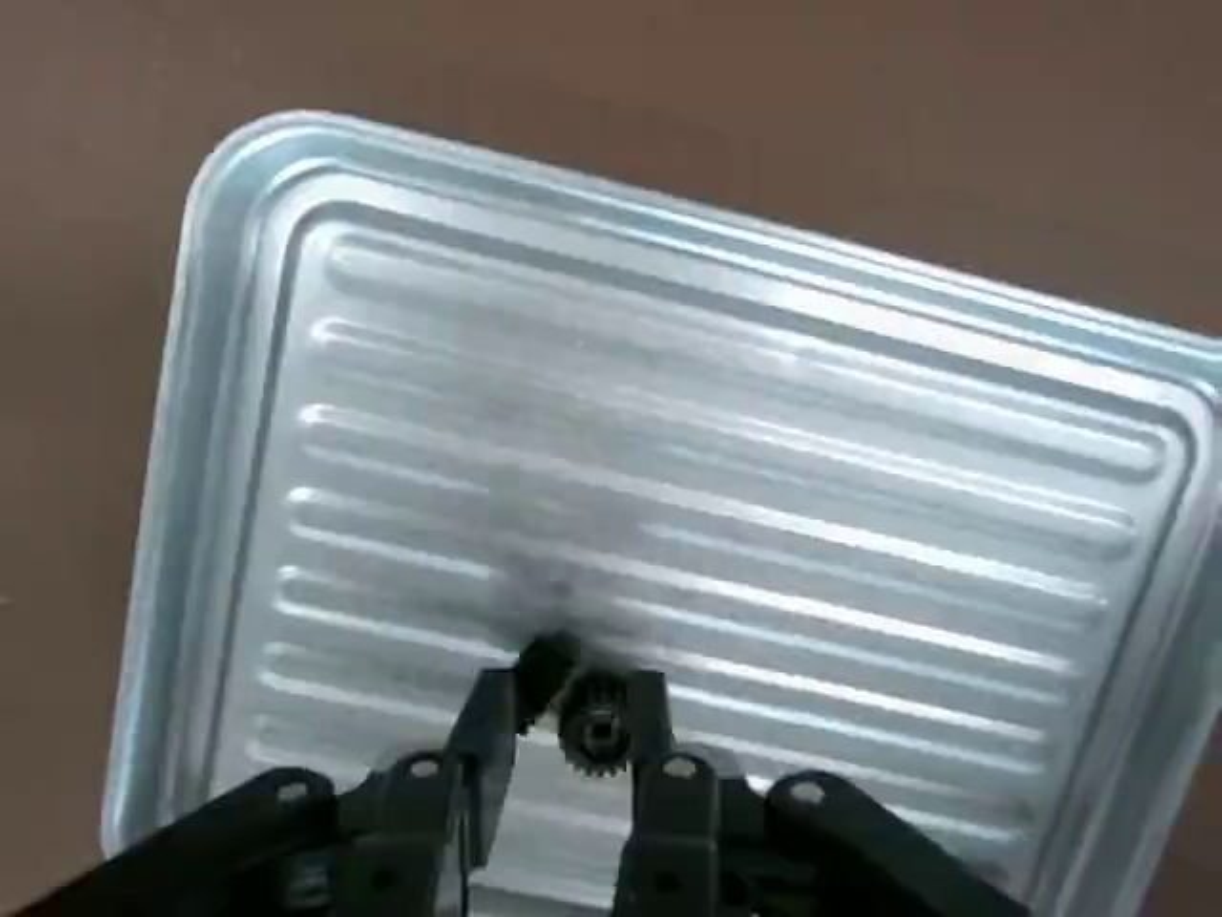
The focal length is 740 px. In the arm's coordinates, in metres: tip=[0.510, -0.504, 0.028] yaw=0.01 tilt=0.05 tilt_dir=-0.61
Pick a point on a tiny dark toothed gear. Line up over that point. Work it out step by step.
Tiny dark toothed gear: pixel (592, 726)
Going straight down, the gripper lands at: (578, 657)
Gap right in the picture ≈ 0.004 m
Gap up in the picture ≈ -0.014 m
Picture right, in the arm's axes = (cos(yaw), sin(yaw)) = (cos(0.01), sin(0.01)) = (1.000, 0.010)
Picture up, in the arm's axes = (-sin(yaw), cos(yaw)) = (-0.010, 1.000)
Move = gap right × picture right + gap up × picture up = 0.004 × (1.000, 0.010) + (-0.014) × (-0.010, 1.000) = (0.004, -0.014) m
New position = tip + move = (0.510, -0.504) + (0.004, -0.014) = (0.514, -0.518) m
Length of the move = √(0.004² + (-0.014)²) = 0.015 m
Lined up before moving (within 0.02 m)? 0.015 < 0.02, so yes
